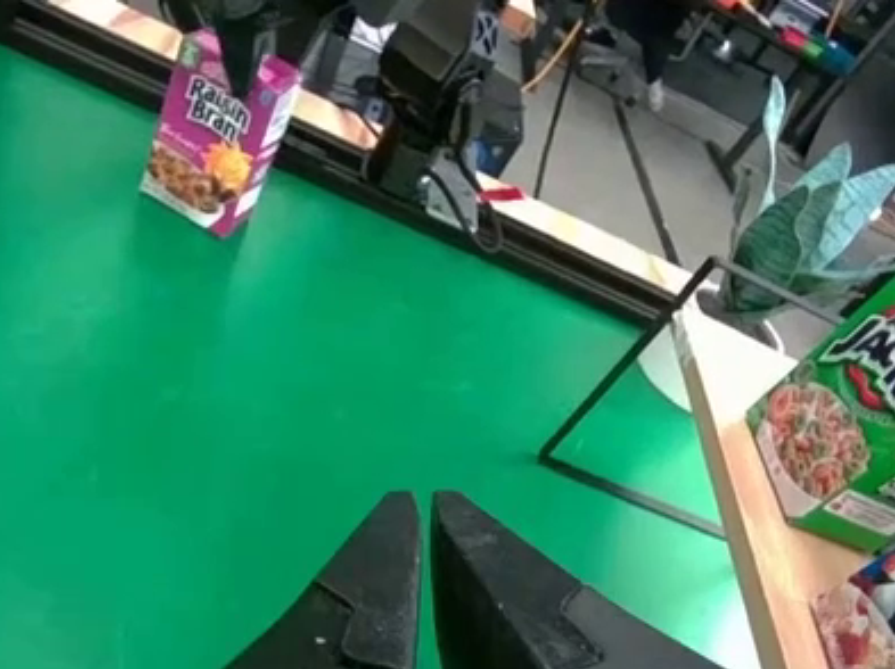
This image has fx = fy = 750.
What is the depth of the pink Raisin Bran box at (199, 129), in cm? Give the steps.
Physical size ~ 8.0 cm
Edge pixels: (160, 116), (272, 154)
Size in pixels = sqrt((272 - 160)**2 + (154 - 116)**2) = 118 px
Depth = focal length * physical size / size in pixels = 750 * 8.0 / 118 = 50.8 cm
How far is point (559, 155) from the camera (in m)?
3.00
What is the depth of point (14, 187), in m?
0.49
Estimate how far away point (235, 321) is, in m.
0.49
